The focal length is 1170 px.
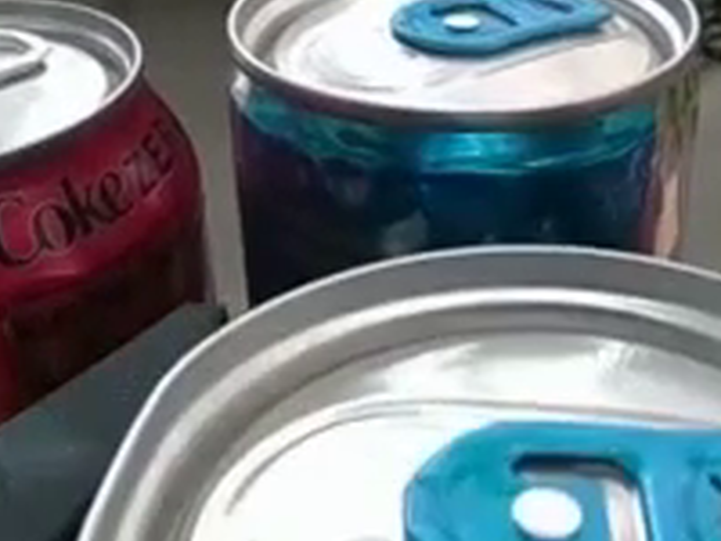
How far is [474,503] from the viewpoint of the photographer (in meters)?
0.06

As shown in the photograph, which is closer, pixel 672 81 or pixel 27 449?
pixel 27 449

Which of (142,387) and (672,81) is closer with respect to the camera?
(142,387)

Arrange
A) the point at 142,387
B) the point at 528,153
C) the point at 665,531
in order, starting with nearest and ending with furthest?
1. the point at 665,531
2. the point at 142,387
3. the point at 528,153

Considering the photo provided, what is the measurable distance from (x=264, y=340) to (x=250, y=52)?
0.06 m

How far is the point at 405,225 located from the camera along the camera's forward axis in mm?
112

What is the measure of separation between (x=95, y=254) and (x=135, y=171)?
0.037ft

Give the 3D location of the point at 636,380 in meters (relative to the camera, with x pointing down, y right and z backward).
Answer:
(0.007, 0.017, -0.073)

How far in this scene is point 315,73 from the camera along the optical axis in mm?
120

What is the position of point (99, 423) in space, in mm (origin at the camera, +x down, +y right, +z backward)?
(10, -17, -81)

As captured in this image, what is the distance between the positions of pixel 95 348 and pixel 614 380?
7.9 centimetres

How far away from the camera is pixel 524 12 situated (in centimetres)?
12.8

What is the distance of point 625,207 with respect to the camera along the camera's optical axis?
0.11m

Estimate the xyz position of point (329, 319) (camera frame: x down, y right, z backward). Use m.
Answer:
(0.003, -0.002, -0.076)

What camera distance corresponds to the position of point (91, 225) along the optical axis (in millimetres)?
133

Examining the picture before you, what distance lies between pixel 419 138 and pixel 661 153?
0.085 feet

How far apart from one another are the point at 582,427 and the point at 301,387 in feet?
0.06

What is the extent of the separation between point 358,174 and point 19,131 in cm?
4.2

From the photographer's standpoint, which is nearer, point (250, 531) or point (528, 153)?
point (250, 531)

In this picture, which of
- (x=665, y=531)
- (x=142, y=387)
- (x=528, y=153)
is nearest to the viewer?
(x=665, y=531)

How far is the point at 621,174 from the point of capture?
11.3 centimetres

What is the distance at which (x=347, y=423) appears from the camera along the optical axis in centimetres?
7.1

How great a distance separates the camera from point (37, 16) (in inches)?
6.45
